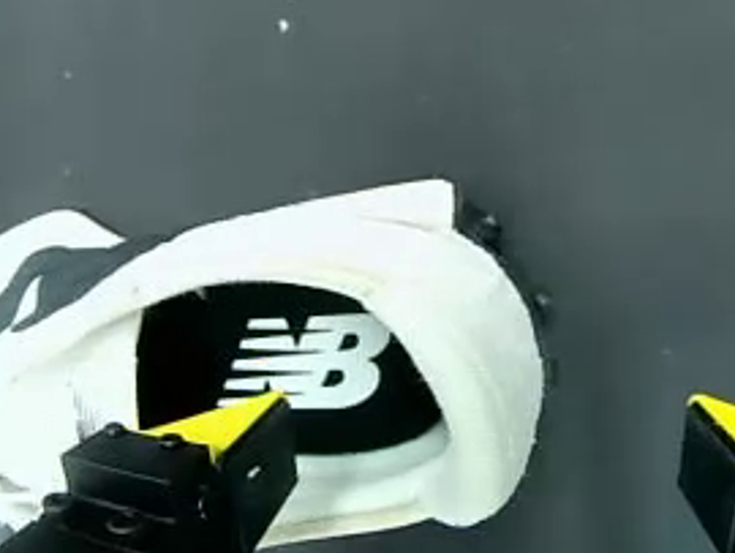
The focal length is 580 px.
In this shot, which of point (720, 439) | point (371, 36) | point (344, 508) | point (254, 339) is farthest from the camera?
point (371, 36)

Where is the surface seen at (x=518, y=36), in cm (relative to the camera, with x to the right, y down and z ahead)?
(5.3, -8.7, 19.2)

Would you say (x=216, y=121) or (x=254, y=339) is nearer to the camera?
(x=254, y=339)

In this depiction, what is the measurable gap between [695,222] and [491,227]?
81 mm

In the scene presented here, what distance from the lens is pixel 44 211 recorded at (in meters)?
0.223

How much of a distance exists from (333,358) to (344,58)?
0.106 metres

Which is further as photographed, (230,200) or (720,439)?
(230,200)

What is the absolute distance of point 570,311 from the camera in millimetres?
206

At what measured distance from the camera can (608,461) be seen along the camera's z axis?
0.214m

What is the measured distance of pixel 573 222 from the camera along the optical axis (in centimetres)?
20.1

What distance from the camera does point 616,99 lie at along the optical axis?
0.191 metres

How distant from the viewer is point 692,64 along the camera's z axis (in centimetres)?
18.5

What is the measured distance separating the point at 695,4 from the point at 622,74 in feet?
0.153

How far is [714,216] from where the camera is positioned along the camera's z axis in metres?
0.194

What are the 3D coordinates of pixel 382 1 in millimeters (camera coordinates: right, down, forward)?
(2, -100, 195)

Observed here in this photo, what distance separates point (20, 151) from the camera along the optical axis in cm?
22.1

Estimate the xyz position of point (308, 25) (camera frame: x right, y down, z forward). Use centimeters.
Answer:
(-2.5, -9.1, 20.0)

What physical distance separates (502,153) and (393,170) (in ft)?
0.130

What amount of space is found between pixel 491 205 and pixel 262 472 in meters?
0.133

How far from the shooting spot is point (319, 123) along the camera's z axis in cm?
20.5

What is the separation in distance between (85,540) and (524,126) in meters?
0.185

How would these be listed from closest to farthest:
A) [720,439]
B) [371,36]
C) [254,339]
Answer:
1. [720,439]
2. [254,339]
3. [371,36]

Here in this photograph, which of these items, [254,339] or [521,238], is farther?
[521,238]
